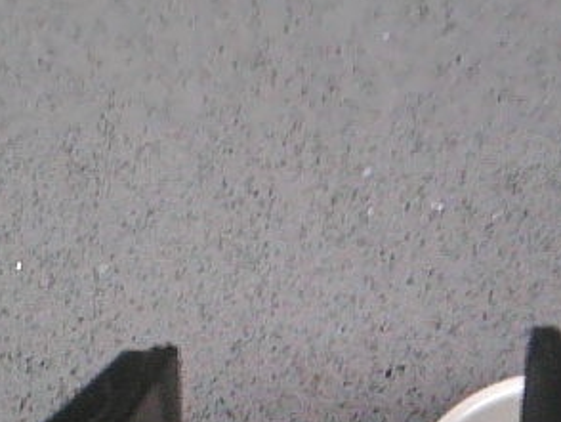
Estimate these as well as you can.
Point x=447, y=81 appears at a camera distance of 16.1 inches.
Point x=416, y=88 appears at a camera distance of 16.2 inches.
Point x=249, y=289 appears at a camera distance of 15.2 inches.
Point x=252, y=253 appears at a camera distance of 15.5 inches.
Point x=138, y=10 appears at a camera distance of 18.7 inches.
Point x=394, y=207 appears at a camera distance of 15.2 inches.
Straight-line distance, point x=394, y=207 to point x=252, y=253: 2.4 inches.
